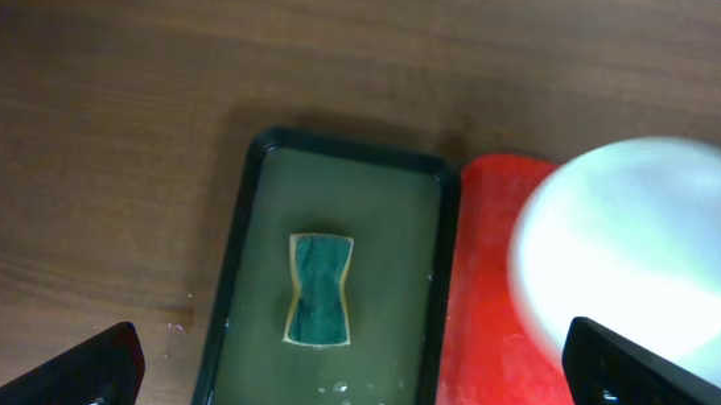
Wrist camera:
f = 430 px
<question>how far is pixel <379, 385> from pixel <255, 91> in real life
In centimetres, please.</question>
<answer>About 29.6 centimetres.</answer>
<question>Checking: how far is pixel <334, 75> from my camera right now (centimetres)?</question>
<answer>About 42.8 centimetres.</answer>
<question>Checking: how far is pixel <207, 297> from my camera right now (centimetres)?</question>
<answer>About 37.8 centimetres.</answer>
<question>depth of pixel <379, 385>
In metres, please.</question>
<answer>About 0.373 metres.</answer>
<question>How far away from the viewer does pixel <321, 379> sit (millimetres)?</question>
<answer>About 370 millimetres.</answer>
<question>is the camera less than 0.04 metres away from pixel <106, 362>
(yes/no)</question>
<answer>No.</answer>
